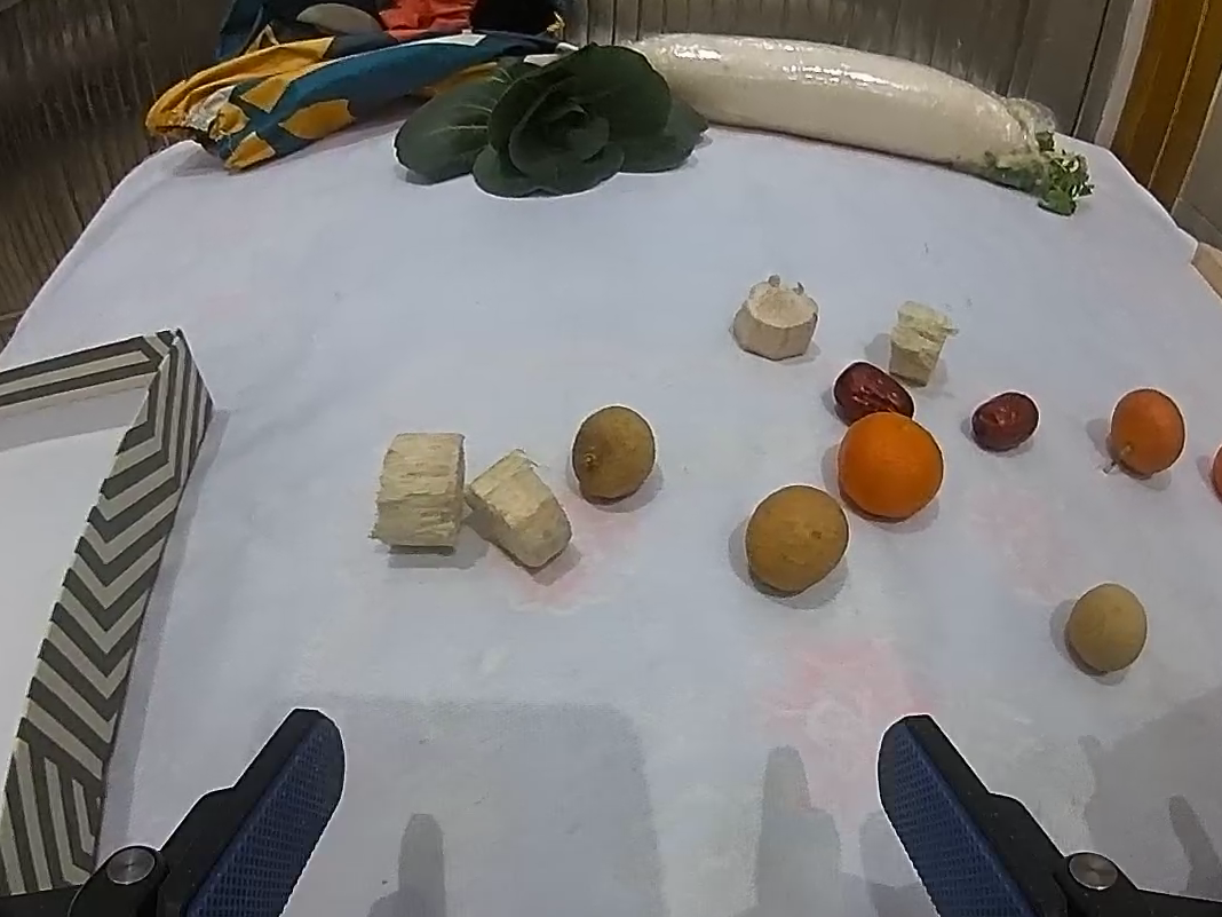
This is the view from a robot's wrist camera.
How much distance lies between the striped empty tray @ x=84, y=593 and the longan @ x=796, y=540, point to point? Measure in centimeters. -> My estimate is 18.1cm.
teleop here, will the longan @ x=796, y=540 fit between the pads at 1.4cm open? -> No
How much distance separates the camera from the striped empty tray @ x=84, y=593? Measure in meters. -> Close to 0.141m.
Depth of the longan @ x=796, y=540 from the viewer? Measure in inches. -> Somewhere near 6.7in.
